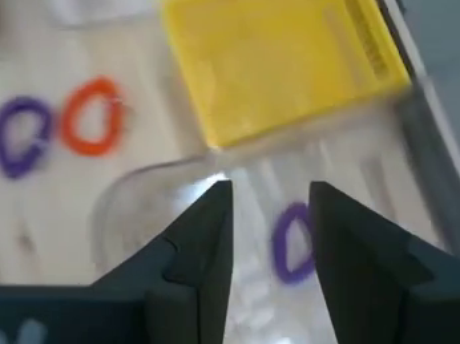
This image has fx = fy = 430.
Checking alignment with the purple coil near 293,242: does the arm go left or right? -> Right.
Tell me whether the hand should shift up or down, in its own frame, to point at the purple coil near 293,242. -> Down.
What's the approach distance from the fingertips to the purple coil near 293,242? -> 17.4cm.
